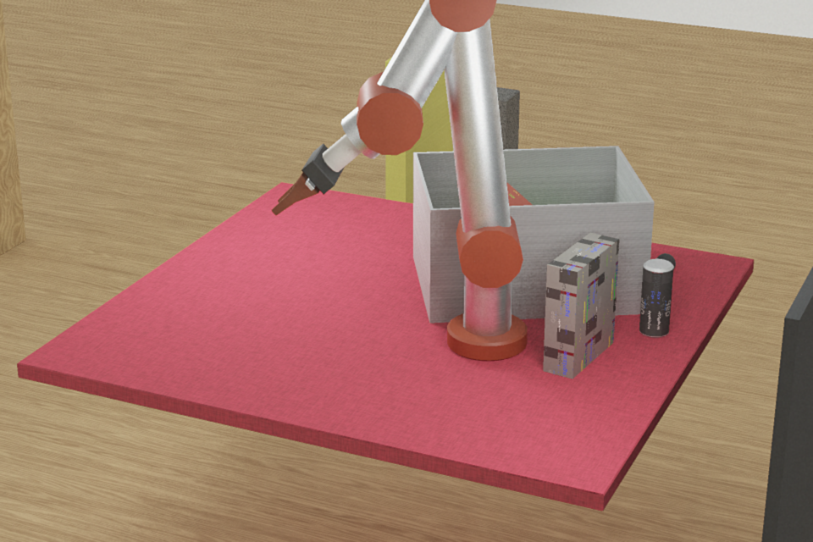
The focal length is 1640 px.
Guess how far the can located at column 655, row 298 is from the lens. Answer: approx. 2.87 m
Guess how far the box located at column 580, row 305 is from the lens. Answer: approx. 2.72 m
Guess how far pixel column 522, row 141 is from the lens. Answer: approx. 5.98 m
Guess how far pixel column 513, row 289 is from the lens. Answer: approx. 2.95 m
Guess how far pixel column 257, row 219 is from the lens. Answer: approx. 3.42 m
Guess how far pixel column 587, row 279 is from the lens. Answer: approx. 2.73 m
